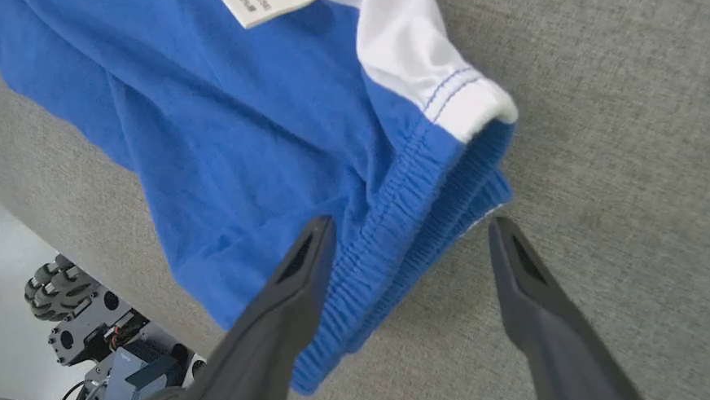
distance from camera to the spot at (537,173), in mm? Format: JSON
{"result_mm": 134}

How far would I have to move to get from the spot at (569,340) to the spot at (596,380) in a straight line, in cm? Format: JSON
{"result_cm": 0.8}

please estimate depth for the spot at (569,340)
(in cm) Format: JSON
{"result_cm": 6.6}

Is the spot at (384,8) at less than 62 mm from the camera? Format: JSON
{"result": false}

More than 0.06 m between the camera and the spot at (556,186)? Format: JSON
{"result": true}

